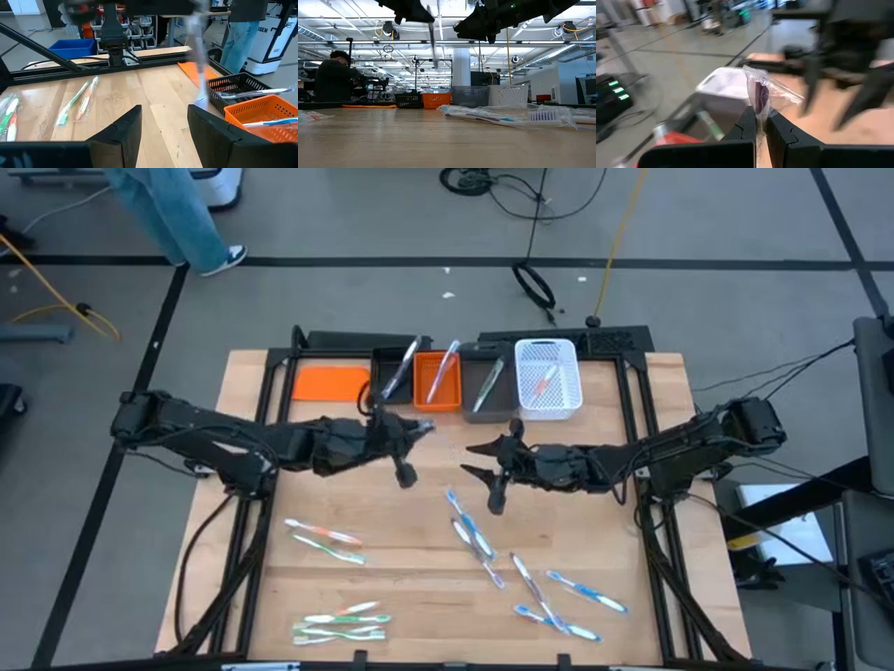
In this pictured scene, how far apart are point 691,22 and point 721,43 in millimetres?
2952

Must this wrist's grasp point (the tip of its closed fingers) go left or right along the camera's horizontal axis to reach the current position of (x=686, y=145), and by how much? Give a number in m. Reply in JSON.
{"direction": "left", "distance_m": 0.025}

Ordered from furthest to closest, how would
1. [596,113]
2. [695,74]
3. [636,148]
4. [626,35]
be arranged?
[626,35] → [695,74] → [596,113] → [636,148]

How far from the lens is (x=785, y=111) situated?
45.7cm

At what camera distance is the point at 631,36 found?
5251mm

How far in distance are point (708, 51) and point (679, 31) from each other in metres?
2.78

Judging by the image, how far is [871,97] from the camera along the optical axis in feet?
0.53

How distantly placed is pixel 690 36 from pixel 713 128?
4972 millimetres

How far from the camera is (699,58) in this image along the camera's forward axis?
3.13 metres

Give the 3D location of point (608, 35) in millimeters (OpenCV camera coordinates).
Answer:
(-2716, -987, 2941)

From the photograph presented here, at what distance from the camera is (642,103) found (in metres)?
2.12

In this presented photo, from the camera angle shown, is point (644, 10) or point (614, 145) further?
point (644, 10)

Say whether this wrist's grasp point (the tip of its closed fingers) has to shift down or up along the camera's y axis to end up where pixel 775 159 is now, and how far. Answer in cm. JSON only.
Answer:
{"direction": "down", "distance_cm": 1.8}

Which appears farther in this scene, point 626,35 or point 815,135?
point 626,35

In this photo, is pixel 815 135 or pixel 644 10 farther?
pixel 644 10

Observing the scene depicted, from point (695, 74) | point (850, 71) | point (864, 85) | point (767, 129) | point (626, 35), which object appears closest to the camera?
point (767, 129)

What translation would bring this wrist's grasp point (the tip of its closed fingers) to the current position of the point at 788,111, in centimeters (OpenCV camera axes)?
(11.8, 5.9, 34.6)

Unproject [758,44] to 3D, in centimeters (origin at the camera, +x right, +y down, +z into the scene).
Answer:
(27.0, -88.4, 327.1)

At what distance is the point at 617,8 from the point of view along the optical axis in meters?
5.17

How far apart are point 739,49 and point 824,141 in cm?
302.0

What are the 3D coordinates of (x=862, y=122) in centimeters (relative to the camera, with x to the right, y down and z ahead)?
(29.8, 9.5, 38.3)

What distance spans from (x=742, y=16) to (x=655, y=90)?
11.154 feet

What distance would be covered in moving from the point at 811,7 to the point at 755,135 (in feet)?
3.41

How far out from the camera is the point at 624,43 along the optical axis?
15.715ft

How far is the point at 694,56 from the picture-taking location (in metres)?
3.30

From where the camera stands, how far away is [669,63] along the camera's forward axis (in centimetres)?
319.3

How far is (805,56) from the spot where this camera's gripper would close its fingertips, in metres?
0.14
